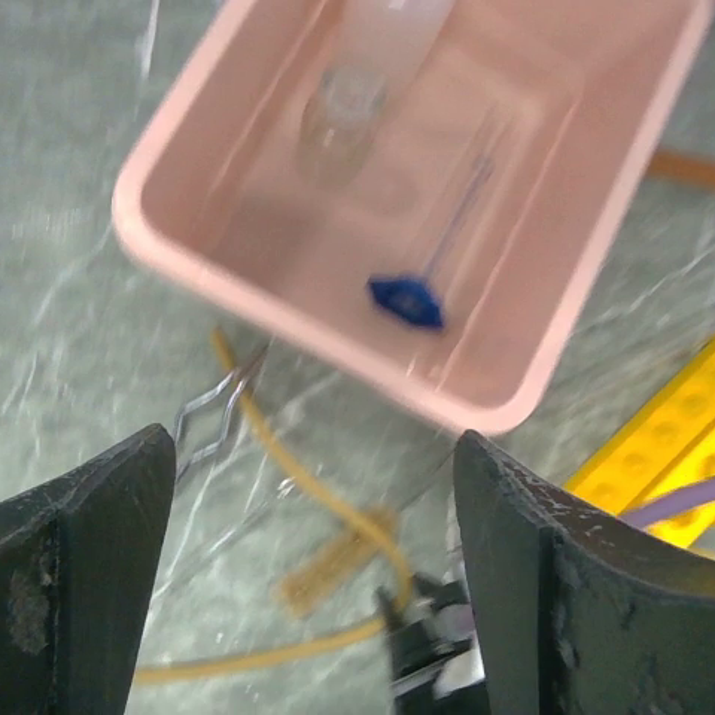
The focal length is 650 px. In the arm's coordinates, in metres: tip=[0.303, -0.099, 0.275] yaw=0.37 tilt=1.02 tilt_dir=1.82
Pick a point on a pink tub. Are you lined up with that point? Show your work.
Pink tub: pixel (556, 246)
Where the gripper would land, going straight down: (244, 436)
Error right in the image ≈ 0.157 m
Error up in the image ≈ 0.104 m
Image right, in the arm's axes = (cos(yaw), sin(yaw)) = (cos(0.37), sin(0.37)) = (0.932, 0.362)
Image up, in the arm's axes = (-sin(yaw), cos(yaw)) = (-0.362, 0.932)
Move = error right * image right + error up * image up = 0.157 * (0.932, 0.362) + 0.104 * (-0.362, 0.932) = (0.109, 0.154) m
Goal = tip + move = (0.303, -0.099) + (0.109, 0.154) = (0.412, 0.055) m
Distance to move = sqrt(0.109^2 + 0.154^2) = 0.189 m
Lined up (within 0.02 m)? 0.189 >= 0.02, so no
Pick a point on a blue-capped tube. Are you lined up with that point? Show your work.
Blue-capped tube: pixel (407, 298)
Where the gripper would land, going straight down: (244, 436)
Error right in the image ≈ 0.096 m
Error up in the image ≈ 0.088 m
Image right, in the arm's axes = (cos(yaw), sin(yaw)) = (cos(0.37), sin(0.37)) = (0.932, 0.362)
Image up, in the arm's axes = (-sin(yaw), cos(yaw)) = (-0.362, 0.932)
Move = error right * image right + error up * image up = 0.096 * (0.932, 0.362) + 0.088 * (-0.362, 0.932) = (0.058, 0.117) m
Goal = tip + move = (0.303, -0.099) + (0.058, 0.117) = (0.361, 0.018) m
Distance to move = sqrt(0.058^2 + 0.117^2) = 0.131 m
Lined up (within 0.02 m)? 0.131 >= 0.02, so no
